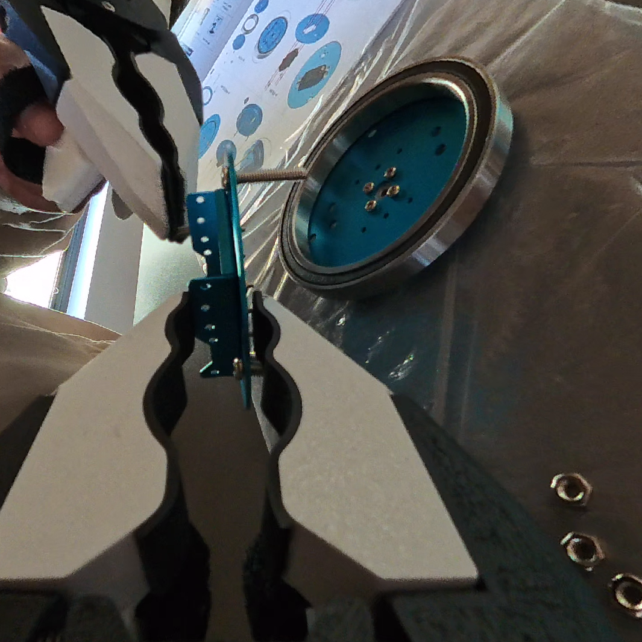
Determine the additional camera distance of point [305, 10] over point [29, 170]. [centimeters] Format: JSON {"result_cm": 14.0}
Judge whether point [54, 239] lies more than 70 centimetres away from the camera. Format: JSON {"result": false}
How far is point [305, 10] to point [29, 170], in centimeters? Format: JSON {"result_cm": 22.5}
